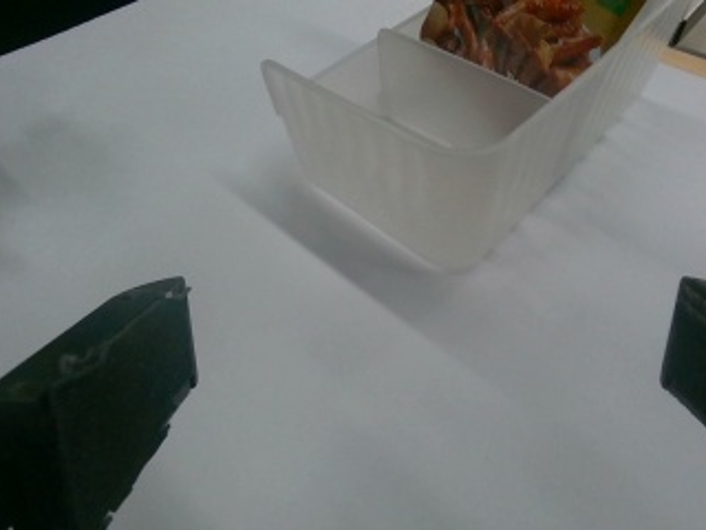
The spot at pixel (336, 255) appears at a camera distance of 26.8 cm.
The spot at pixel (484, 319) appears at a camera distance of 23.4 cm.
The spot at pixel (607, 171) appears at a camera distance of 28.2 cm.
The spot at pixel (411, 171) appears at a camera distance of 19.7 cm.
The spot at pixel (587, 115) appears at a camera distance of 23.6 cm.
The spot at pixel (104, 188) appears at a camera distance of 32.4 cm.
